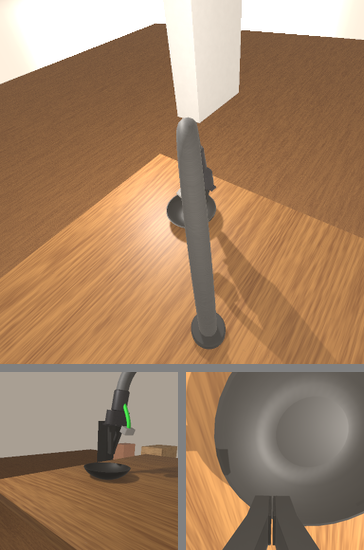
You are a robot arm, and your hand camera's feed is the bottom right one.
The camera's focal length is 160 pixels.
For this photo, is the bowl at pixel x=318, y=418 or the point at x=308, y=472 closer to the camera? the bowl at pixel x=318, y=418
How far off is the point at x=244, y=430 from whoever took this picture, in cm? 15.3 cm
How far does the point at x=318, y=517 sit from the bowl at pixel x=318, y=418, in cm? 10.6 cm
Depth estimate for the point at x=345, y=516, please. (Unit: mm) 174 mm
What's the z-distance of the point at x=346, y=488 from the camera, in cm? 18.4 cm
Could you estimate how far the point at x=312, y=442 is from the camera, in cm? 17.4 cm
